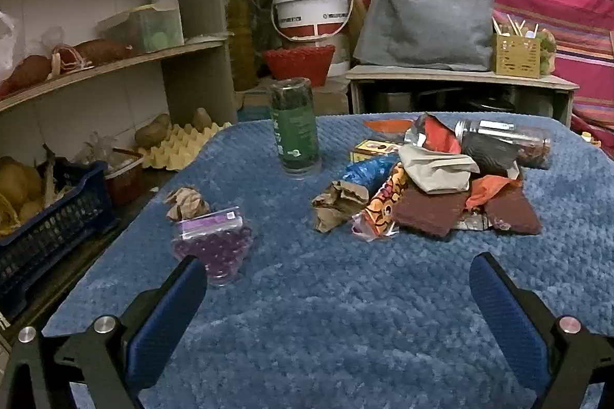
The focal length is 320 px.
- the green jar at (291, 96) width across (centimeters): 5.5
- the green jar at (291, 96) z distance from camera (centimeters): 38.8
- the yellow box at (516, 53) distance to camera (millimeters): 848
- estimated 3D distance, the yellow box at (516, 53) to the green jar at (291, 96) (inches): 32.2
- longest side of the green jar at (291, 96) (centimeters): 13.1
